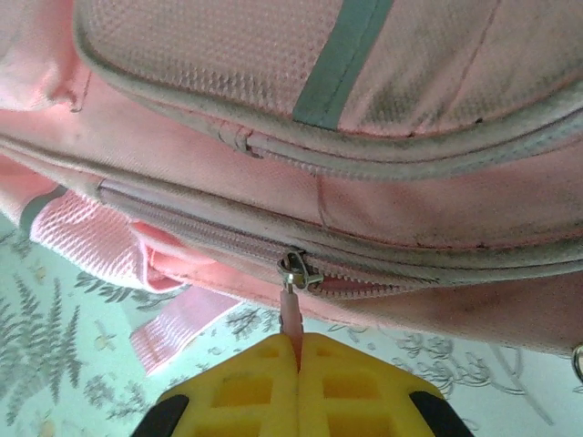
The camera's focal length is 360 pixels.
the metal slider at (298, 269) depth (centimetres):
8.9
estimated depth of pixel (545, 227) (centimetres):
7.1
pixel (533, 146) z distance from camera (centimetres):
6.2
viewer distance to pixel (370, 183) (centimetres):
8.0
